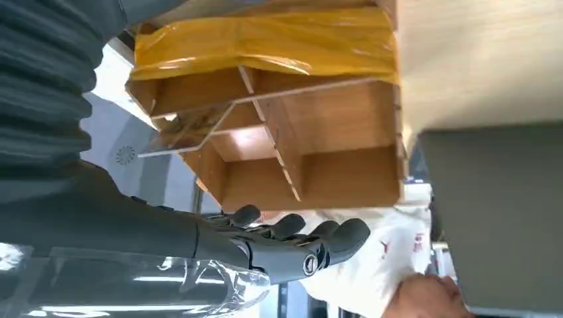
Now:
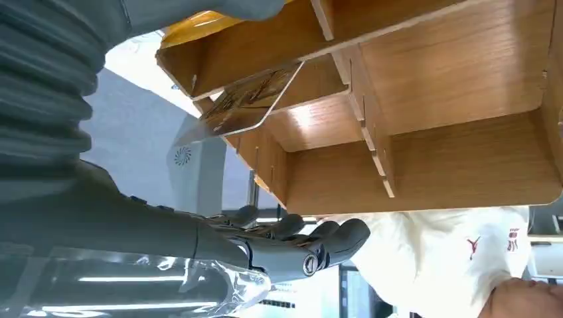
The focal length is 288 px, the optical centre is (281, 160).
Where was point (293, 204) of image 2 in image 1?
[228, 202]
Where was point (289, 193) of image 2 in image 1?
[225, 194]
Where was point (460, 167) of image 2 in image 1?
[344, 180]
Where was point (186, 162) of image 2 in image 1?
[128, 162]
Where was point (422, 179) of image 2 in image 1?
[320, 187]
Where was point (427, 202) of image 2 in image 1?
[321, 204]
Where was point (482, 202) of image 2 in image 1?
[354, 205]
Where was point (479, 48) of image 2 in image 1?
[353, 102]
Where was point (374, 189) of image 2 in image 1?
[287, 193]
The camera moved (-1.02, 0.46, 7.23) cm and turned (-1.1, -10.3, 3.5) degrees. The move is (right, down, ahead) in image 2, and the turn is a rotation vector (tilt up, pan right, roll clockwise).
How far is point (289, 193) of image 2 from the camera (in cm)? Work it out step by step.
In image 1: (225, 194)
Lens distortion: small
With the camera's turn undone = (225, 194) rotated by (1.1, 10.3, -3.5) degrees = (279, 190)
Shift in x = 279 − 289 = -10 px
Pixels from centre = 279 − 281 = -2 px
Depth = (focal length × move right − pixels from centre × move ahead) ÷ shift = (288 × (-1.02) − (-2) × 7.23) ÷ (-10) = (-293.76 − (-14.46)) ÷ (-10) = -279.3 ÷ (-10) = 27.9 cm
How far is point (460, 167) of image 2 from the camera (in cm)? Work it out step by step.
In image 1: (344, 180)
Lens distortion: small
With the camera's turn undone = (344, 180) rotated by (1.1, 10.3, -3.5) degrees = (402, 170)
Shift in x = 402 − 460 = -58 px
Pixels from centre = 402 − 281 = 121 px
Depth = (focal length × move right − pixels from centre × move ahead) ÷ shift = (288 × (-1.02) − 121 × 7.23) ÷ (-58) = (-293.76 − 874.83) ÷ (-58) = -1168.59 ÷ (-58) = 20.1 cm
